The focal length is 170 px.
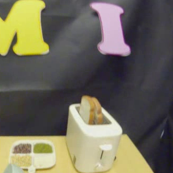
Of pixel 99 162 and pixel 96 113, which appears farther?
pixel 96 113

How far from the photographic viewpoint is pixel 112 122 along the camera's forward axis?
0.51 meters

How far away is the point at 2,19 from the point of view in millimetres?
633

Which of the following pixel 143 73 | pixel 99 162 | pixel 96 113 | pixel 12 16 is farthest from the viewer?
pixel 143 73

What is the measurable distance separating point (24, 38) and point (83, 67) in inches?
11.68

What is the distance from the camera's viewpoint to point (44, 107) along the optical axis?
2.484ft

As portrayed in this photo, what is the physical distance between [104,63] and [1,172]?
26.88 inches

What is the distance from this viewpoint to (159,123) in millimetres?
995

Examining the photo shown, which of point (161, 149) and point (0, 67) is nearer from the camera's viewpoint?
point (0, 67)

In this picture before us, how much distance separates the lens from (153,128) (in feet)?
3.25

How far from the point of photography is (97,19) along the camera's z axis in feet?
2.48

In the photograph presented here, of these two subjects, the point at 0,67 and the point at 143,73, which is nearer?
the point at 0,67

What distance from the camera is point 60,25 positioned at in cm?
72.0

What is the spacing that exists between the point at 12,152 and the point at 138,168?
0.47 m

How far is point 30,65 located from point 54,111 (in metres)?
0.27

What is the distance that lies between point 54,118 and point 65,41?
16.36 inches

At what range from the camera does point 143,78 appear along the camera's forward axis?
891 millimetres

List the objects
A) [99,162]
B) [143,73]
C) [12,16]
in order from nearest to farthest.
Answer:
[99,162], [12,16], [143,73]

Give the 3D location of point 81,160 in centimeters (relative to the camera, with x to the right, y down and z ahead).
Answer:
(-0.4, 24.5, 46.0)

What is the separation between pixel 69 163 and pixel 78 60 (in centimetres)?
50.1

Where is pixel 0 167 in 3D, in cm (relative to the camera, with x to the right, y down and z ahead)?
(-26.8, 29.6, 43.0)

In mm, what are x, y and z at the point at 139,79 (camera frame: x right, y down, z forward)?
(292, -60, 885)

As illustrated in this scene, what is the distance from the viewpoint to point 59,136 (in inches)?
28.08
